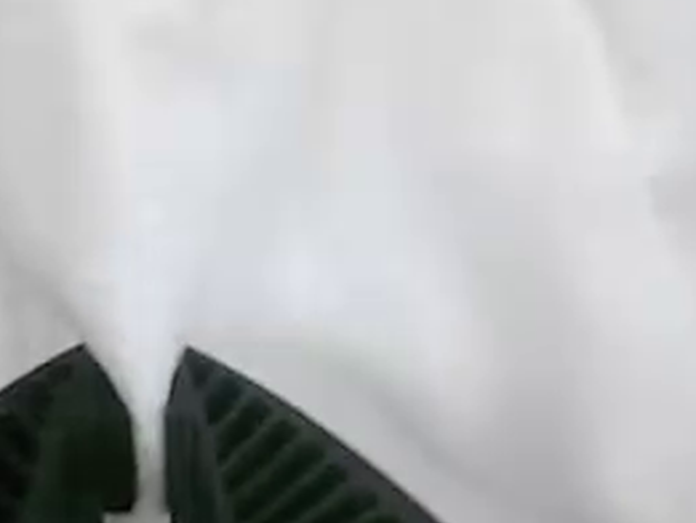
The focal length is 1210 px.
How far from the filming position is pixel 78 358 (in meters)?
0.12

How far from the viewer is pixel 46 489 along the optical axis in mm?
107

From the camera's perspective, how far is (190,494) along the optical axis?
0.12m

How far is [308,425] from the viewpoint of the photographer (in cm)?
11.6

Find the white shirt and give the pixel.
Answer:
[537,76]

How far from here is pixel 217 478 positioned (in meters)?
0.11
